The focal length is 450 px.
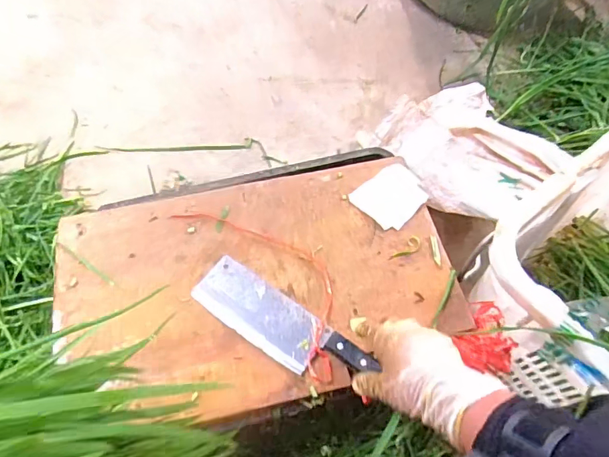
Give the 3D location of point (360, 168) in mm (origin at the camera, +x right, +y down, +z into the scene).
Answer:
(83, -90, 680)

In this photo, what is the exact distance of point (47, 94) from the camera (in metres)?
1.10

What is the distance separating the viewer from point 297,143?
3.500 ft

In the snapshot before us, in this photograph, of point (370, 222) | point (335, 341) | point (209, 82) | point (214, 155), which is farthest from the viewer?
point (209, 82)

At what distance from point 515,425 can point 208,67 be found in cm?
110.0

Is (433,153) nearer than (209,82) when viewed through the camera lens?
Yes

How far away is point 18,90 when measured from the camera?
1.10m

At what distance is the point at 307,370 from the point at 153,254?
0.823 ft

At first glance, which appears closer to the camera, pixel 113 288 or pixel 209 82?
pixel 113 288

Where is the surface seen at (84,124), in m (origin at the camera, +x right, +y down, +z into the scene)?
(-0.513, -0.242, 1.060)

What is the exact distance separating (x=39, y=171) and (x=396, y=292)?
82.2 centimetres

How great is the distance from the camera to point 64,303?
566 millimetres

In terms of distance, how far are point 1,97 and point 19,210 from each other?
389mm

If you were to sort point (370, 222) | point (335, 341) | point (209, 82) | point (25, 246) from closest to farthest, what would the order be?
1. point (335, 341)
2. point (370, 222)
3. point (25, 246)
4. point (209, 82)

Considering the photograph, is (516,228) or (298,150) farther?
(298,150)

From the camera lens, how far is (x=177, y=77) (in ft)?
3.80

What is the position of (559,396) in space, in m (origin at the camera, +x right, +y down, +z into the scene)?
(0.336, 0.222, 0.600)

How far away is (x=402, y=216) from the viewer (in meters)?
0.63

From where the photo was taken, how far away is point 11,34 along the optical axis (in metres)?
1.20

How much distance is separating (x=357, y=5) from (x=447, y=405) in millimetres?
1240

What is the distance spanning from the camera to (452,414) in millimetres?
372

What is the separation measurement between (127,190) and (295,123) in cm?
41.7

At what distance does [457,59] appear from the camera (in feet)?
4.08
